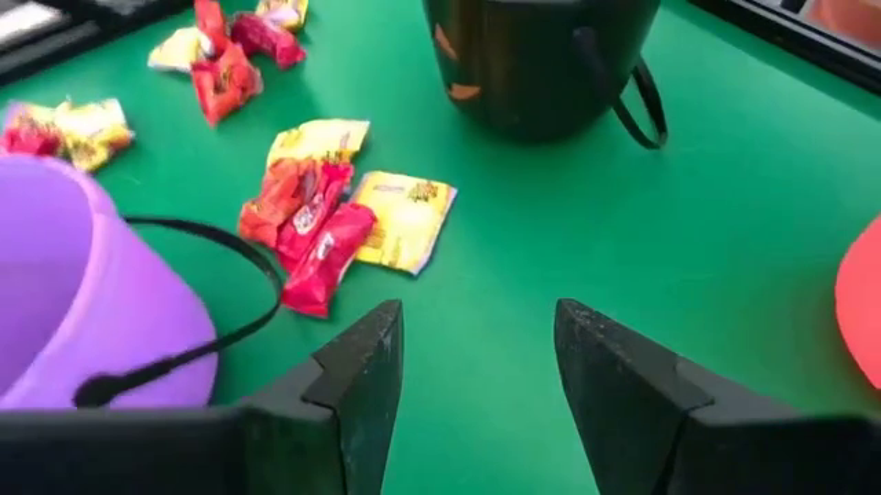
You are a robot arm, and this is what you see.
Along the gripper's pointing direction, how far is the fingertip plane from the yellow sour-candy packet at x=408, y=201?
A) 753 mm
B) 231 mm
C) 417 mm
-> B)
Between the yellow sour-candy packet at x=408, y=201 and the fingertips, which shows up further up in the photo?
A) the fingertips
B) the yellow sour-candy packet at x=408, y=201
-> B)
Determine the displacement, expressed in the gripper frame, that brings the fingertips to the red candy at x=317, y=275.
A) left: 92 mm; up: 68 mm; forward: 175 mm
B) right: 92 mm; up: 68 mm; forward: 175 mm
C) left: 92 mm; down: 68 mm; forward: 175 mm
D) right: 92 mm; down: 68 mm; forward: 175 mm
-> C)
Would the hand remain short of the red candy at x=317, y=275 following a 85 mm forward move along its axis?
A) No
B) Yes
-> B)
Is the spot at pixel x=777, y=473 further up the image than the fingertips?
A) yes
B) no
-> B)
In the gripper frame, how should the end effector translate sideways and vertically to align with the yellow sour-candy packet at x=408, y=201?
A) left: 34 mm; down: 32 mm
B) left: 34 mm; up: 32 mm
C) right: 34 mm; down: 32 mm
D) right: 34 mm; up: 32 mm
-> A)
